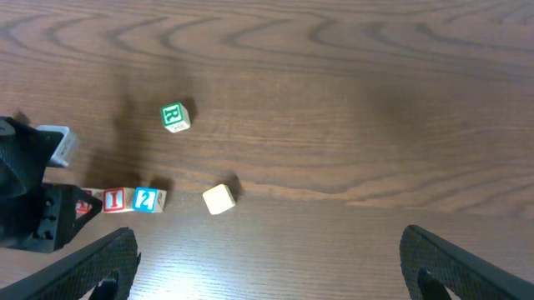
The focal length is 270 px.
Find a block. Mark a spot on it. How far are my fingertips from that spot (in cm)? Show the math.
Where the fingertips would meet: pixel (263, 248), depth ≈ 9.5 cm
Block: pixel (218, 197), depth ≈ 34.8 cm
Forward = object depth - fingertip depth = 34.8 - 9.5 = 25.3 cm
Right of the fingertips ≈ -5.9 cm
Down from the fingertips ≈ 2.7 cm
Distance = √(forward² + right² + down²) = √(25.3² + (-5.9)² + 2.7²) = 26.1 cm
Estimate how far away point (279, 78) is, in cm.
41.4
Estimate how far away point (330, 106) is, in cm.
39.9
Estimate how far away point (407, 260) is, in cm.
9.0
